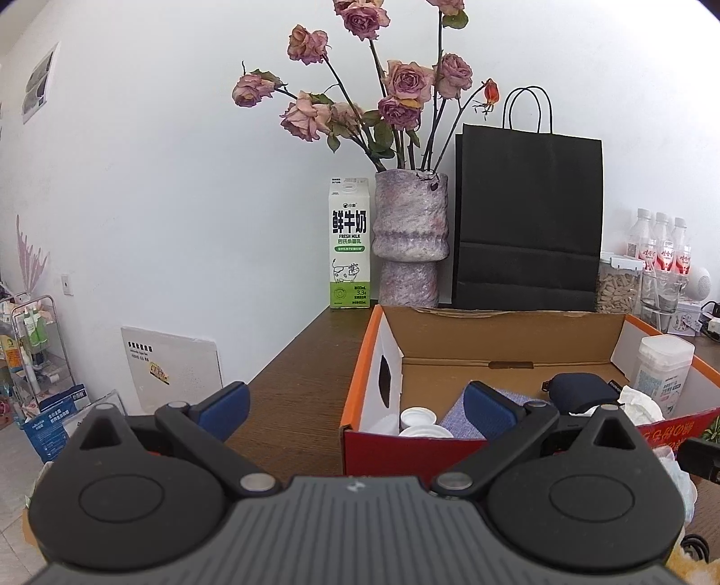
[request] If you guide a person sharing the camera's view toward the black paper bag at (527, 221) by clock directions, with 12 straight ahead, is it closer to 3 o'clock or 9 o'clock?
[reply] 3 o'clock
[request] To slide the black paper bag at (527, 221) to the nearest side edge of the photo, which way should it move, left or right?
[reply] right
